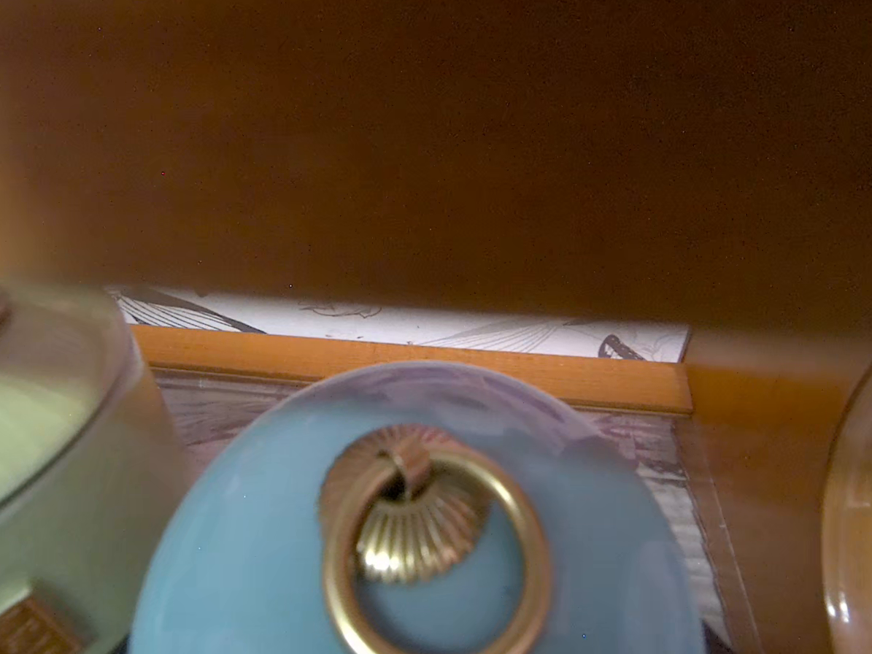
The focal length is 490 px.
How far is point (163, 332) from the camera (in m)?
0.236
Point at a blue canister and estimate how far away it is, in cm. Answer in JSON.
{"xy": [246, 645], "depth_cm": 5.9}
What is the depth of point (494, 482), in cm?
6.6
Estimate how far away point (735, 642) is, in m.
0.138
